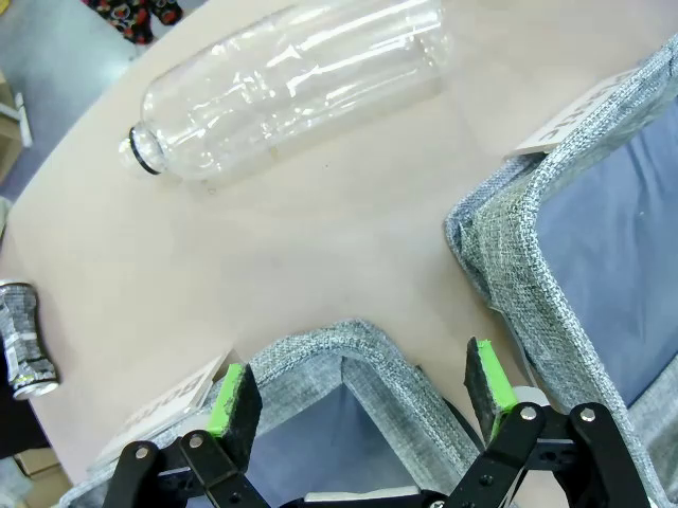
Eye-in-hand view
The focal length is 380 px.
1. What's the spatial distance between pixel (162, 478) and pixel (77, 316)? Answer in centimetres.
roughly 28.3 centimeters
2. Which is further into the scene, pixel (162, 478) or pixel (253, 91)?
pixel (253, 91)
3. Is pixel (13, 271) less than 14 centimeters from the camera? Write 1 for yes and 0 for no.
0
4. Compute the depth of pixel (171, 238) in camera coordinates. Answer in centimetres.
roughly 28.0 centimeters
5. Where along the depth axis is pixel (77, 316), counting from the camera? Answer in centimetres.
roughly 29.1 centimeters
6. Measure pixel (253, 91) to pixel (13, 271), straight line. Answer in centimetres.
roughly 34.5 centimeters
